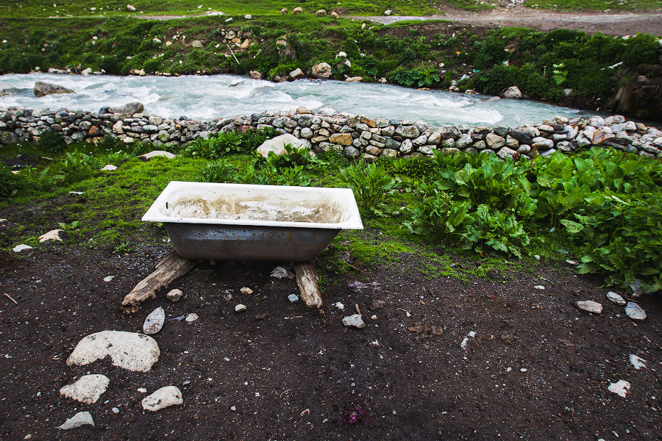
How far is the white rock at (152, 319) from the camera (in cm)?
274.4
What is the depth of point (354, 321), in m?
2.859
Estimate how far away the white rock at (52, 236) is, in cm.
374.9
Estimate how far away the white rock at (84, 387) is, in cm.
218.4
